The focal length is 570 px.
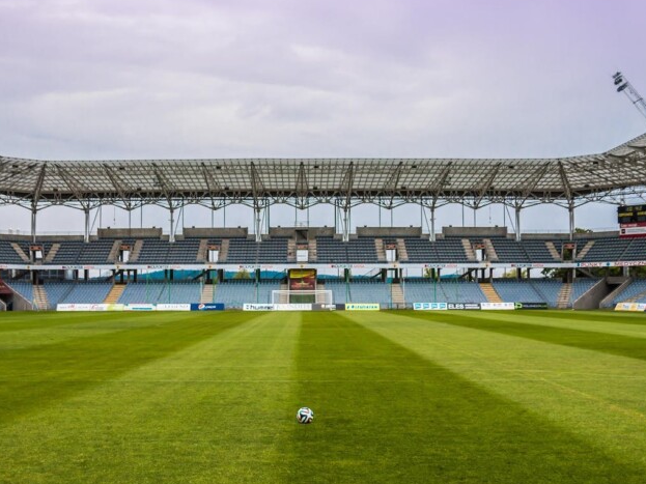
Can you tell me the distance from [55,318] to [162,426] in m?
36.4

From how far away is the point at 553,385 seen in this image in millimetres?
11299

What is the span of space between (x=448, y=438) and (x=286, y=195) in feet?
208

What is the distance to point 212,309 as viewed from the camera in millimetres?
61664

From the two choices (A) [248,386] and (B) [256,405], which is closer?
(B) [256,405]

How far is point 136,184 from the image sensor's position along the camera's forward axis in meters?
65.8

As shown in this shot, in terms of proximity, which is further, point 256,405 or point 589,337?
point 589,337

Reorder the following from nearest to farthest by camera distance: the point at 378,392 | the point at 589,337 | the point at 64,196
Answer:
the point at 378,392, the point at 589,337, the point at 64,196

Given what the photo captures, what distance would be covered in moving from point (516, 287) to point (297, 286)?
26.3 metres

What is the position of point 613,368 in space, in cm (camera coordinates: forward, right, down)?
(1370, 695, 304)

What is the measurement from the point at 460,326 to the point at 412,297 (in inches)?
1422

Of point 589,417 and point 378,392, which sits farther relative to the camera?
point 378,392

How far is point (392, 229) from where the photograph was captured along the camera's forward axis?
75563 millimetres

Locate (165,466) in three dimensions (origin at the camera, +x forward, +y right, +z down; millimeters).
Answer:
(6001, -1699, 2425)

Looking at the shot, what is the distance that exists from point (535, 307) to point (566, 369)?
54.3 meters

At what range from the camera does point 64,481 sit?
5555 mm

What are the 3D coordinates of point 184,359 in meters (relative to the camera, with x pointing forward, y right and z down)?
(15.68, -3.89, 3.28)

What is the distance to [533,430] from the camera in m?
7.65

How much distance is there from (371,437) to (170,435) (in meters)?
2.63

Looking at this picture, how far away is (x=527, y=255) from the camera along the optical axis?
70934 mm

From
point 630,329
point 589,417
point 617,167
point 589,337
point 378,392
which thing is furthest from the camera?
point 617,167

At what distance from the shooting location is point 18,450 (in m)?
6.65

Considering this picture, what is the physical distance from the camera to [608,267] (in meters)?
76.3
